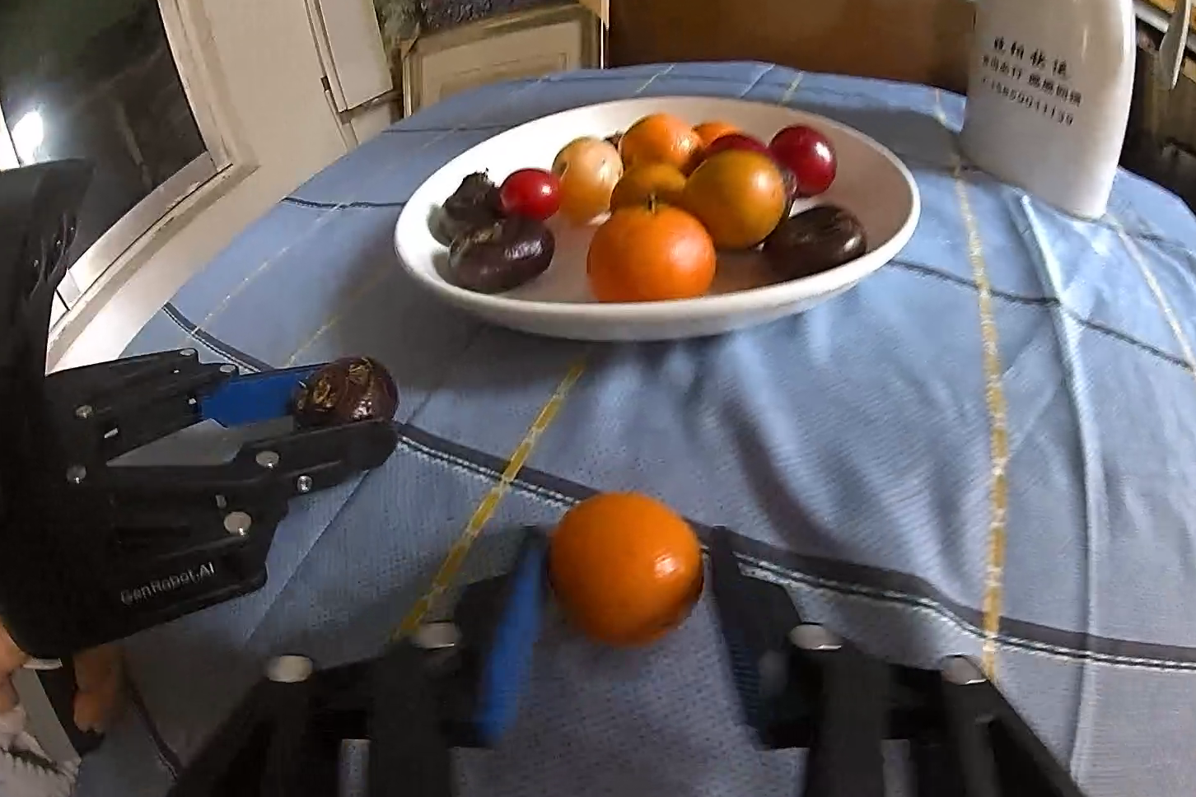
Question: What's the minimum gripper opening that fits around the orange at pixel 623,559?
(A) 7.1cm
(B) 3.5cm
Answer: (B)

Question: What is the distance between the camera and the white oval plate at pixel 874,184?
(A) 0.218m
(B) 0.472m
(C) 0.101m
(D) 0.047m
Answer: (A)

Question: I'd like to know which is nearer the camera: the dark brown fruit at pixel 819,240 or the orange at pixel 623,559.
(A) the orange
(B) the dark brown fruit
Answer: (A)

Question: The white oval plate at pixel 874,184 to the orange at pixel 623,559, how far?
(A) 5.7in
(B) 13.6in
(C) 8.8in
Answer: (C)

